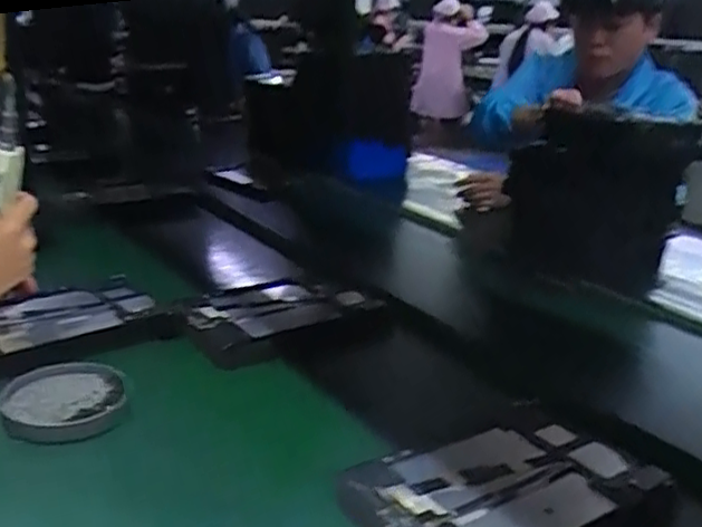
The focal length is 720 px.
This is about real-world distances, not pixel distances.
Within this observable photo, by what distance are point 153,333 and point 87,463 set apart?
0.217 m

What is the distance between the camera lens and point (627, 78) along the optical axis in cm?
159.9

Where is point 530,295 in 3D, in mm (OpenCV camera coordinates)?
(268, 48, 1099)

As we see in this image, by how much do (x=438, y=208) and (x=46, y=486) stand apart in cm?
111.5

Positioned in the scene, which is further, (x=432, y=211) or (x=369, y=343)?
(x=432, y=211)

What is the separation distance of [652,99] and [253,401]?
4.168 feet

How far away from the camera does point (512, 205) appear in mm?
1308

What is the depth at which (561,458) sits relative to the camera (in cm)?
63.6

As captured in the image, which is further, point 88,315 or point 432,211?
point 432,211

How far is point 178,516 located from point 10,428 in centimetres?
18.1

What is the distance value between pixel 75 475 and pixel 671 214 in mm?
1061

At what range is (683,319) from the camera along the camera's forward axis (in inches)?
43.03

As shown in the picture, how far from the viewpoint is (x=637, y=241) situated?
1.278m

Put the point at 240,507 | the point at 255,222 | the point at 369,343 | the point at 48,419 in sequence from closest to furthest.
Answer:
the point at 48,419, the point at 240,507, the point at 369,343, the point at 255,222

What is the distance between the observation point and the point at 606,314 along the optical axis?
3.682 feet

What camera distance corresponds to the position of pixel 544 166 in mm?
1260

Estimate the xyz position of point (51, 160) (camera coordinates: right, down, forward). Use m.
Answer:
(-0.831, -0.287, 1.971)

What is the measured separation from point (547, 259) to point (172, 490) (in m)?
0.880

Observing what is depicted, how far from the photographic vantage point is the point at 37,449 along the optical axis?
25.19 inches

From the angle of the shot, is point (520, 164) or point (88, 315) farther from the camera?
point (520, 164)

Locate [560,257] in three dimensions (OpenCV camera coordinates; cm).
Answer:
(37.9, -1.1, 133.6)

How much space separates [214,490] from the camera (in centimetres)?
70.2

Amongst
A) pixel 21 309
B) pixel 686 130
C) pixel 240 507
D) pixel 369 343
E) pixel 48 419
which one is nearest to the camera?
pixel 48 419
